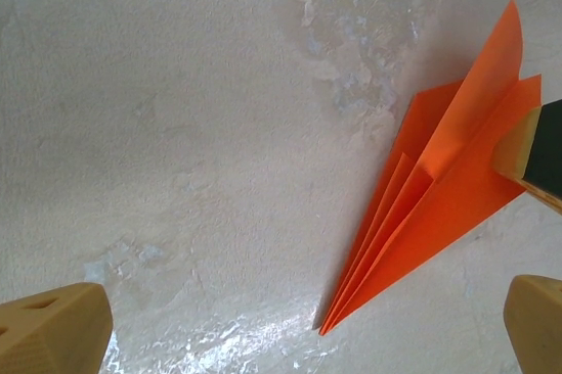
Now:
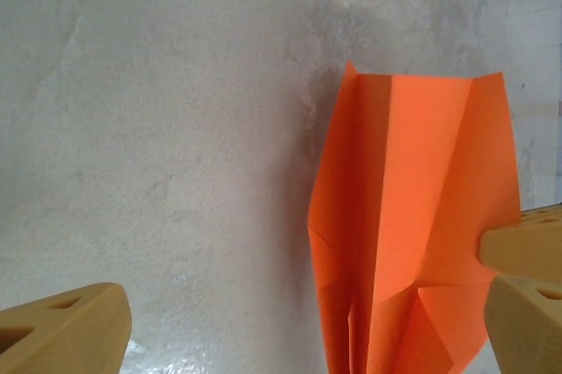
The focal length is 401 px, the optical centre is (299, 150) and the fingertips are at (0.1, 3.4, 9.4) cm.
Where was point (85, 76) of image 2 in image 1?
[42, 17]
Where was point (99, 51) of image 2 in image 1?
out of view
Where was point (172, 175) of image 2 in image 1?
[155, 93]
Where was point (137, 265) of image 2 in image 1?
[140, 179]
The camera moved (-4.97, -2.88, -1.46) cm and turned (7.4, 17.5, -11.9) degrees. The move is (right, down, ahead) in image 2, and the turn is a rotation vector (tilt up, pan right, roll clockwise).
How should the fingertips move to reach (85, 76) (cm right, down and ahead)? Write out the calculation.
Match in image 1: (42, 17)
Lens distortion: small
Corrected for the turn = (42, 17) rotated by (-7.4, -17.5, 11.9) degrees = (-118, -32)
Shift in x = -118 − 85 = -203 px
Pixels from centre = -118 − 299 = -417 px
Depth = (focal length × move right − pixels from centre × move ahead) ÷ shift = (401 × (-4.97) − (-417) × (-1.46)) ÷ (-203) = (-1992.97 − 608.82) ÷ (-203) = -2601.79 ÷ (-203) = 12.8 cm
Right of the camera = (x − centre x) × depth ÷ focal length = (85 − 299) × 12.8 ÷ 401 = -6.8 cm
Down from the camera = (y − centre y) × depth ÷ focal length = (76 − 150) × 12.8 ÷ 401 = -2.4 cm
From the fingertips = (right, down, depth) − fingertips = (-6.8, -2.4, 12.8) − (0.1, 3.4, 9.4) = (-6.9, -5.8, 3.4) cm
Between the fingers? no
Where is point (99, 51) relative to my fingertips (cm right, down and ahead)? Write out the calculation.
Match in image 1: out of view, so can't triangulate
Depth ≈ 13.1 cm
Right of the camera = (x − centre x) × depth ÷ focal length = (99 − 299) × 13.1 ÷ 401 = -6.5 cm
Down from the camera = (y − centre y) × depth ÷ focal length = (51 − 150) × 13.1 ÷ 401 = -3.2 cm
From the fingertips = (right, down, depth) − fingertips = (-6.5, -3.2, 13.1) − (0.1, 3.4, 9.4) = (-6.6, -6.6, 3.7) cm
Between the fingers? no
